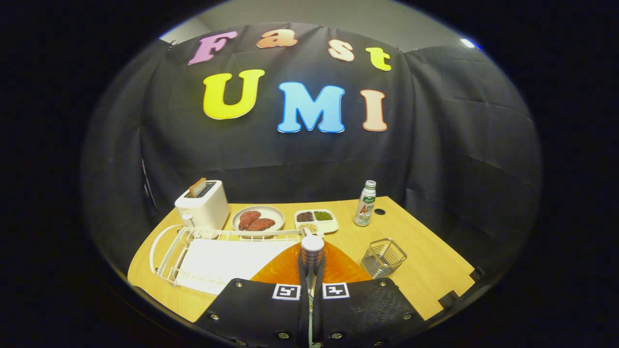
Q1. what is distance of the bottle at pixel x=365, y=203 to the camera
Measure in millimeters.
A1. I'd say 536 millimeters.

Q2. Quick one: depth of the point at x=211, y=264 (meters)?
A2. Around 0.308 meters.

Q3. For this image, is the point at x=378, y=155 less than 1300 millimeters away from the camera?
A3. Yes

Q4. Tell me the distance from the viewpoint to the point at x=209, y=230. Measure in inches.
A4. It's 15.2 inches away.

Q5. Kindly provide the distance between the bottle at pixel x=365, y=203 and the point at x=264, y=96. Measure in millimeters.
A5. They're about 711 millimeters apart.

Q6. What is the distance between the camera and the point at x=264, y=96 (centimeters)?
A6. Maybe 64.2 centimeters.

